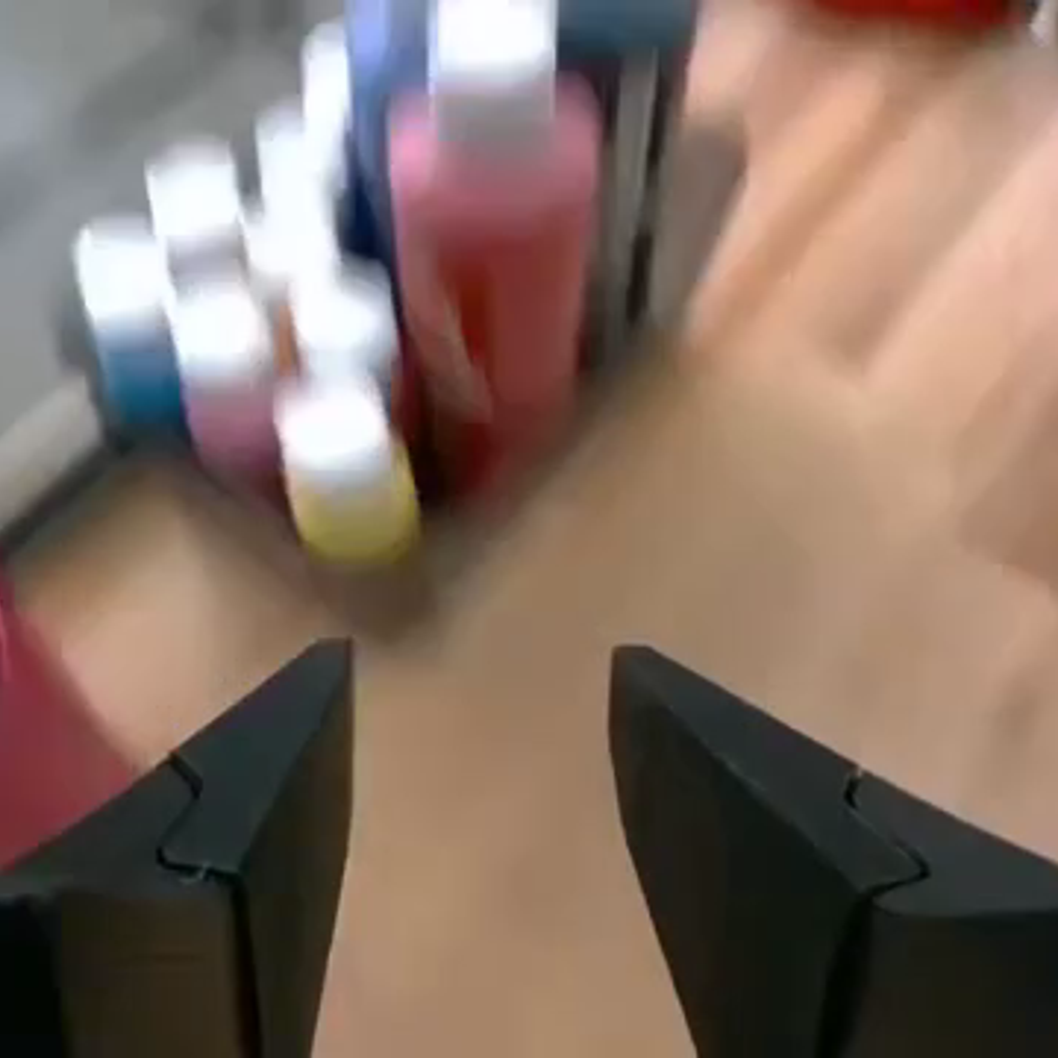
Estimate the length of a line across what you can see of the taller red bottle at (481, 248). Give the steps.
True size ≈ 4.7 cm
Edge pixels: (398, 248), (589, 248)
Apparent size = 589 − 398 = 191 px
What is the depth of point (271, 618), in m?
0.321
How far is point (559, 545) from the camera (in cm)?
32.5
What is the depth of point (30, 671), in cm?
19.4
